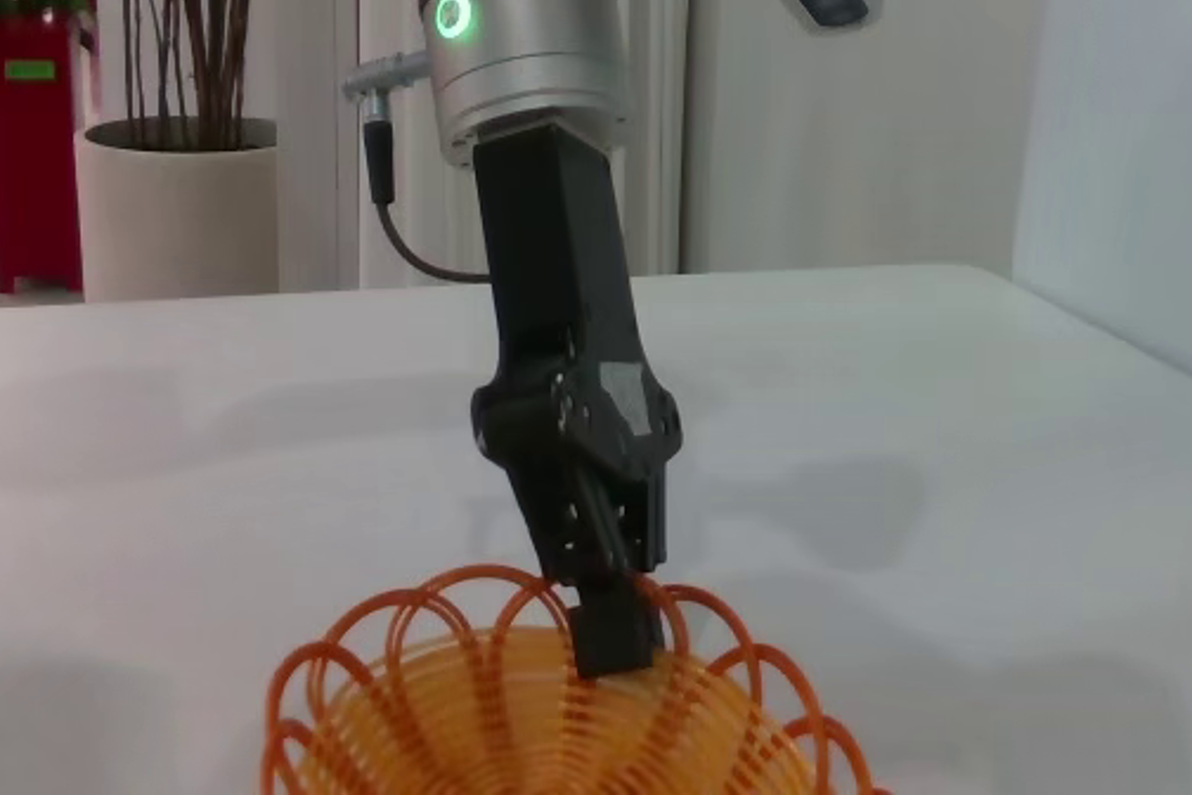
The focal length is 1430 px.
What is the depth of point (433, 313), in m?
0.748
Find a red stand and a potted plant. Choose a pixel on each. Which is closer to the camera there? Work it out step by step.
Red stand: pixel (24, 50), depth ≈ 271.8 cm
Potted plant: pixel (176, 178), depth ≈ 193.5 cm
Depths: 193.5 < 271.8
Closer to the camera: potted plant
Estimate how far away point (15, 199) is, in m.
2.766
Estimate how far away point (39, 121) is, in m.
2.746
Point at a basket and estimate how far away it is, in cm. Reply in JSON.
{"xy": [464, 711], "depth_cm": 36.4}
